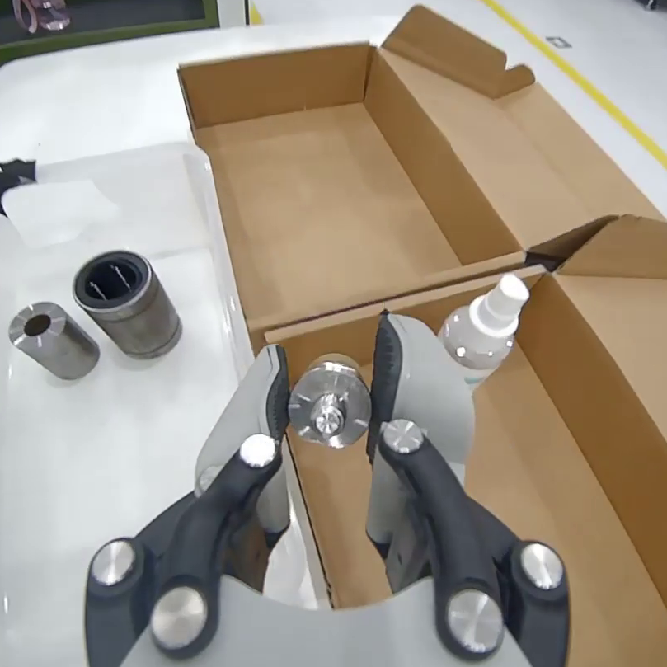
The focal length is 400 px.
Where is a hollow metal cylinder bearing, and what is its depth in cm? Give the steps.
Position in the image: (137, 310)
Opposite edges: (91, 259), (172, 347)
Span in the image = √((172 - 91)² + (347 - 259)²) = 120 px
Physical span ≈ 8.3 cm
Distance from the camera = focal length × physical span / span in the image = 400 × 8.3 / 120 = 27.7 cm
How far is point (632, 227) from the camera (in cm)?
27.8
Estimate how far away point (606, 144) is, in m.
1.541
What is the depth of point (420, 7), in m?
0.402
